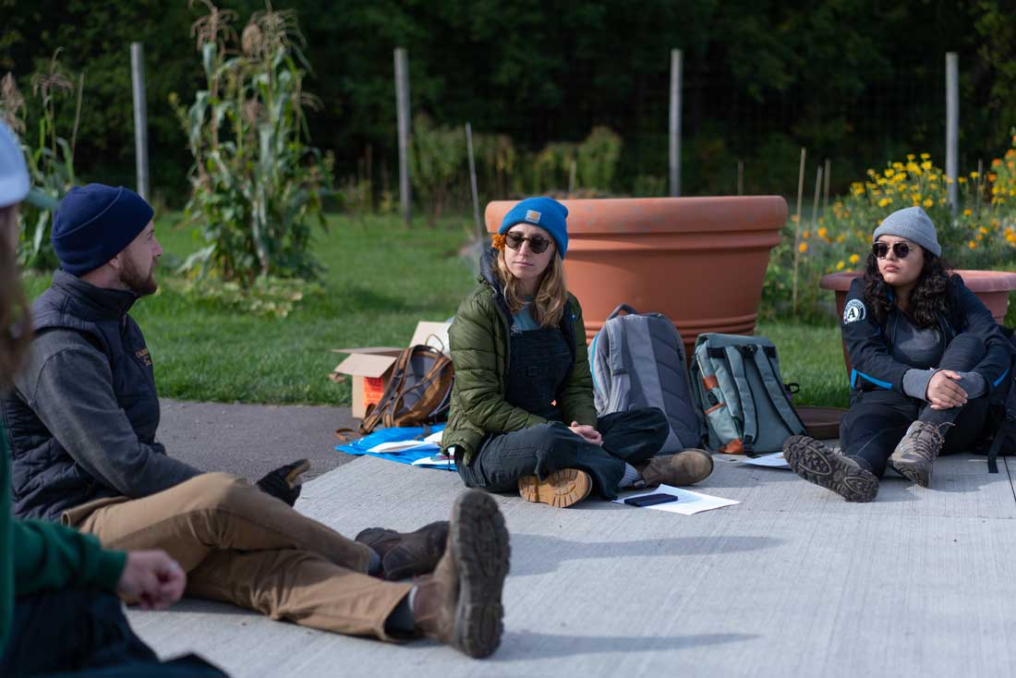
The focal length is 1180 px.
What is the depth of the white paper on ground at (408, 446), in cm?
521.9
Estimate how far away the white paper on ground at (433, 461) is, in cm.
493.4
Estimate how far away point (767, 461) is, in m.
4.961
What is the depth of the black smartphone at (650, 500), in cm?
432.4
